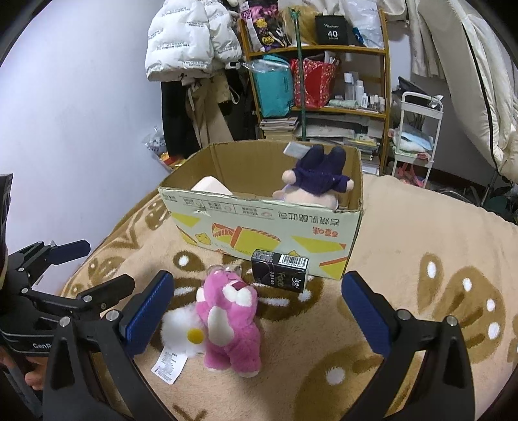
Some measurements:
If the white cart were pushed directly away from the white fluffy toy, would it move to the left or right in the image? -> right
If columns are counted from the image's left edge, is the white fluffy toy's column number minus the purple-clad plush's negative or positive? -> negative
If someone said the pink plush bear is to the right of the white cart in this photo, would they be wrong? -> yes
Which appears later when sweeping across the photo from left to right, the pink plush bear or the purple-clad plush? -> the purple-clad plush
